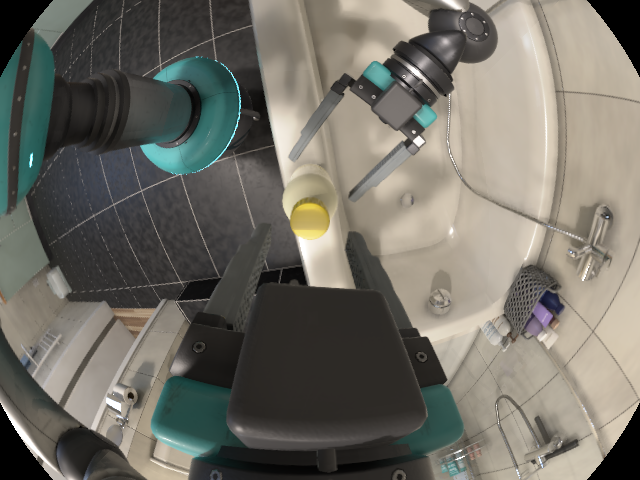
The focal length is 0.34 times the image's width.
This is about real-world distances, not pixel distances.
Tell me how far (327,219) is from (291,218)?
0.032 m

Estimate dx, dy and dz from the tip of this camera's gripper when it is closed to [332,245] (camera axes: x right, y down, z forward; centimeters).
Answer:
(3.2, 1.3, 24.5)

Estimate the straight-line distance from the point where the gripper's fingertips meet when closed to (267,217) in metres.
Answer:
0.850

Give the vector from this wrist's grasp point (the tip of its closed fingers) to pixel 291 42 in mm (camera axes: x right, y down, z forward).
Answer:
(-37, -316, 75)

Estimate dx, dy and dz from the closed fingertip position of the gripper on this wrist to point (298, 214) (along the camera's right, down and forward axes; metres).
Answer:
(-0.011, -0.020, 0.022)

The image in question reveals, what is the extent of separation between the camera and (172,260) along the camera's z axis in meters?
1.063

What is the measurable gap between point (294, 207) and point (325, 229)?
0.035 m

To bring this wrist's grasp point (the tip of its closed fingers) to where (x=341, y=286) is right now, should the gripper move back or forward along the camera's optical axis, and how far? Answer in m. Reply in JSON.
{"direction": "forward", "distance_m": 0.293}

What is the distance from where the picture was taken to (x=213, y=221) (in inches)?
38.32

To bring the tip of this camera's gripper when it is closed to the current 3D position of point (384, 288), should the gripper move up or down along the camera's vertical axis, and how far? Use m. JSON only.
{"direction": "down", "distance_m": 0.027}

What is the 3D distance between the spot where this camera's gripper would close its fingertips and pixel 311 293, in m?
0.122

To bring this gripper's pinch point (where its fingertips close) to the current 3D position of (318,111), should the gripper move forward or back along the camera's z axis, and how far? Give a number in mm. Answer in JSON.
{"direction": "forward", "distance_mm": 27}

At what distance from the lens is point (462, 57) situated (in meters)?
0.113

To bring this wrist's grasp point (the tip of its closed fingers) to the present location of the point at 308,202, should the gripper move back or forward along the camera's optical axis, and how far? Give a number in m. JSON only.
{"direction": "forward", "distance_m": 0.019}

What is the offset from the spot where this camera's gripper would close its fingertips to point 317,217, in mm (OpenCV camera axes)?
(6, -18, 24)

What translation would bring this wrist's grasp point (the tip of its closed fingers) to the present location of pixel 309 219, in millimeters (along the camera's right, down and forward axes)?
(-1, -16, 24)

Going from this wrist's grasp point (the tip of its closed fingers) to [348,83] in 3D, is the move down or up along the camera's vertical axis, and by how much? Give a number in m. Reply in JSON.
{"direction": "up", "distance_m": 0.155}

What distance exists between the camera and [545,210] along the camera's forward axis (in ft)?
1.280

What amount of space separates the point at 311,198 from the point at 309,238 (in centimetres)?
3.7

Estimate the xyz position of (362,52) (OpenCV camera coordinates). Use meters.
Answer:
(0.145, -0.641, 0.533)
